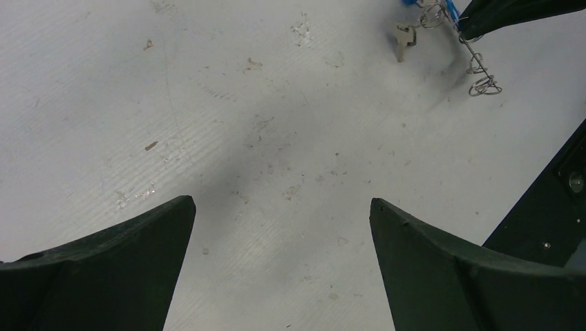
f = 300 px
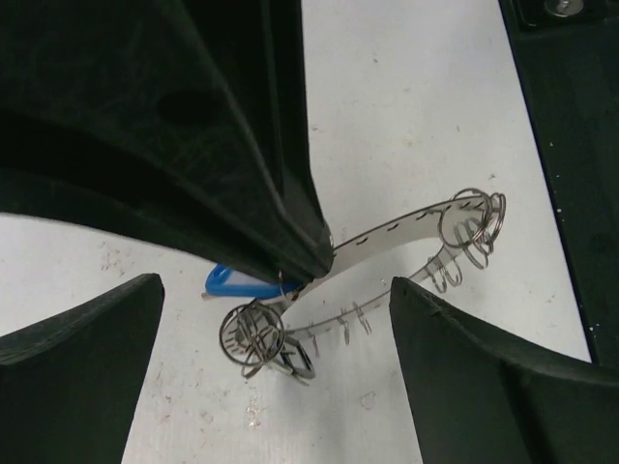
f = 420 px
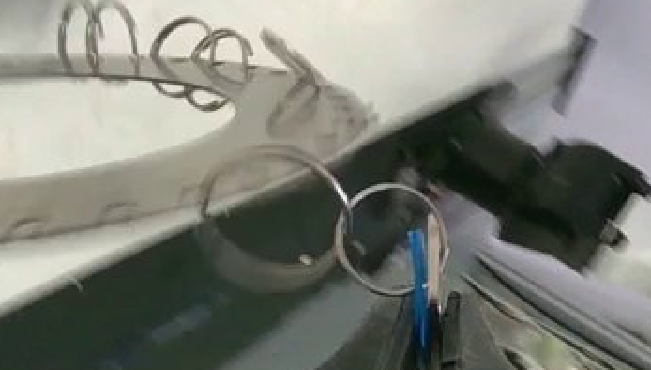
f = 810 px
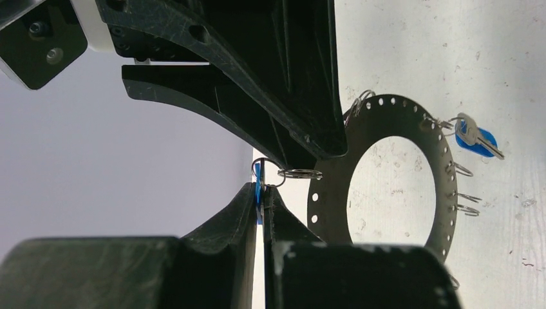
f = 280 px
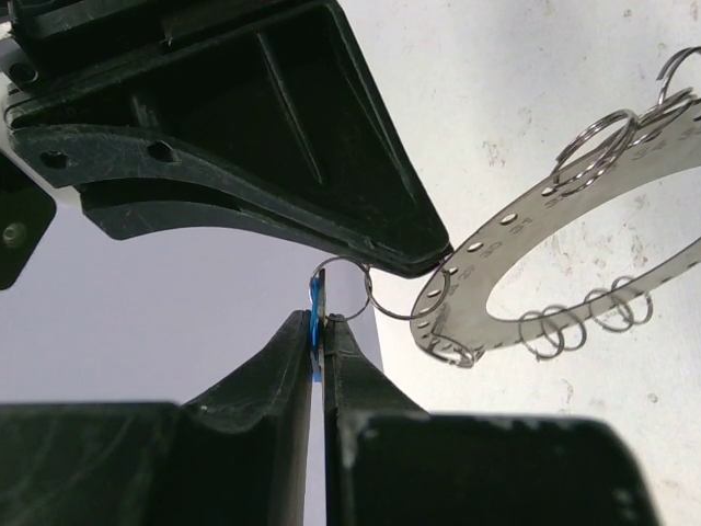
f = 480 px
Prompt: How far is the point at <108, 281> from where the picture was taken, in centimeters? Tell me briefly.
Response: 67.7 cm or so.

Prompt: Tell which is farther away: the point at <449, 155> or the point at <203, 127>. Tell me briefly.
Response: My answer is the point at <449, 155>.

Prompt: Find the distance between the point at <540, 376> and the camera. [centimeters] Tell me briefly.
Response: Roughly 43.0 cm.

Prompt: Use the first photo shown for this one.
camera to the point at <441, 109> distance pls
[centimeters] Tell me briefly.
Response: Roughly 36.9 cm.

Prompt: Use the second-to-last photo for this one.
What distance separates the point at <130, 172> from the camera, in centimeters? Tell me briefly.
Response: Roughly 65.6 cm from the viewpoint.

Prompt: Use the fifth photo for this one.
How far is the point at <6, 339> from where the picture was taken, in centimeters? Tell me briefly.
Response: It's about 61.3 cm away.

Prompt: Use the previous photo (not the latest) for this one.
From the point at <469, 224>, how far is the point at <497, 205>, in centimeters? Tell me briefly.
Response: 3.8 cm or so.

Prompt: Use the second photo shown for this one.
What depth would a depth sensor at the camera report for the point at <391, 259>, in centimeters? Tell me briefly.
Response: It's 31.8 cm away.

